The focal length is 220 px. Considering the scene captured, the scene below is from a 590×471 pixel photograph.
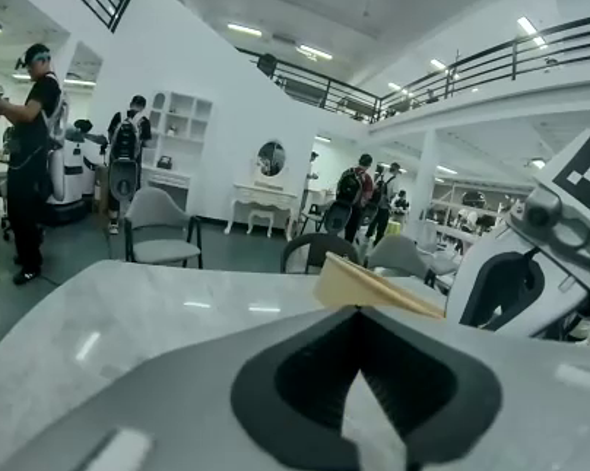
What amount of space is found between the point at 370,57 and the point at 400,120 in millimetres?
3685

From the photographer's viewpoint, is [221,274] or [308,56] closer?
[221,274]

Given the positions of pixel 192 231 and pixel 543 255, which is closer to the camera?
pixel 543 255

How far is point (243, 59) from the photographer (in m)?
2.878

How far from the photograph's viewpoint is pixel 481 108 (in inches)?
71.38

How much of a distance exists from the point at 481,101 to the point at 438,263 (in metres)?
2.132

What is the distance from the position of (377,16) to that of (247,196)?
529.0 centimetres

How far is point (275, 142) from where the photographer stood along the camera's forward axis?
3.393m

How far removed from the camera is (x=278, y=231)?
3.796 m

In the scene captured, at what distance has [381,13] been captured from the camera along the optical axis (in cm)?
334.7

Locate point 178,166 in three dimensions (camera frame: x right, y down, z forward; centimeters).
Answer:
(-175.1, -94.6, 314.9)

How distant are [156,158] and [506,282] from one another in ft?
12.482

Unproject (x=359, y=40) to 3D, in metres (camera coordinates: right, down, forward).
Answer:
(1.549, -5.598, 4.650)

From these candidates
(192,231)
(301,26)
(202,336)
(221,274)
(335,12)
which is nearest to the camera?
(202,336)

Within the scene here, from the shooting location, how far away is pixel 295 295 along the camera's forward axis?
65.8 centimetres

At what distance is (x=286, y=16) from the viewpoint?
179.23 inches

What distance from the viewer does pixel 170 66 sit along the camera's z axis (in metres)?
2.658

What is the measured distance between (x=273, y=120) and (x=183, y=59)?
5.615 feet

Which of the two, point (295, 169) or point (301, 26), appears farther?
point (301, 26)

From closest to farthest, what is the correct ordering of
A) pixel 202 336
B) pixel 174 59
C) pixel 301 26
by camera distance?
pixel 202 336, pixel 174 59, pixel 301 26

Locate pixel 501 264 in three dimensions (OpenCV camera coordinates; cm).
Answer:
(14.2, 2.7, 11.4)

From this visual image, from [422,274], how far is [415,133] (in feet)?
10.030

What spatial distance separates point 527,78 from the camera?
1084mm
